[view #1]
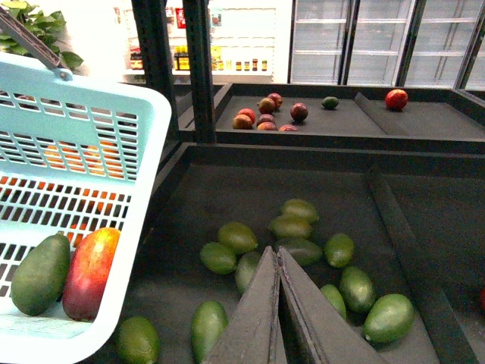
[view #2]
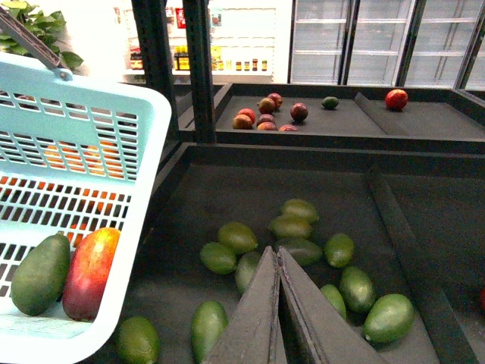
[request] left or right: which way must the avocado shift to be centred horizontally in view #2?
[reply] Right.
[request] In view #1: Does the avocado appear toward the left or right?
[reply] Left.
